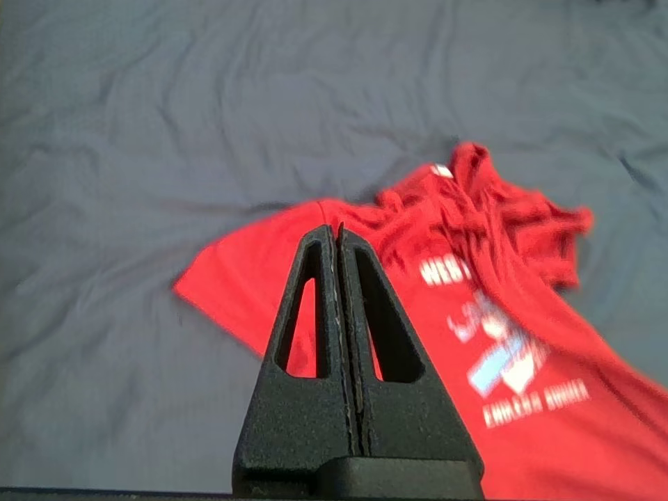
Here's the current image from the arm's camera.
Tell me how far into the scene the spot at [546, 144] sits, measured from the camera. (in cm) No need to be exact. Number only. 65
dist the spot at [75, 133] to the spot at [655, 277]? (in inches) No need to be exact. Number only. 27
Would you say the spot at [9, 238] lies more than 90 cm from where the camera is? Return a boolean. False
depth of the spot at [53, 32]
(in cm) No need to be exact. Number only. 48
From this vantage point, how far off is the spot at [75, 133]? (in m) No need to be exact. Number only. 0.43
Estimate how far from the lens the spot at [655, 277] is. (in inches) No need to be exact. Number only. 24
